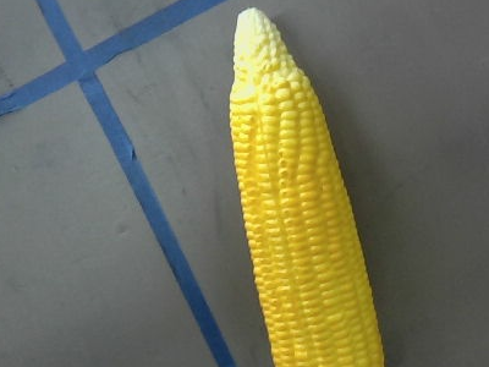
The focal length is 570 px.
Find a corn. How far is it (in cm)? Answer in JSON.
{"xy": [301, 233], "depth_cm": 23.8}
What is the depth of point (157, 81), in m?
0.278
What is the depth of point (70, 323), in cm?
31.1
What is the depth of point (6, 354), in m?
0.320
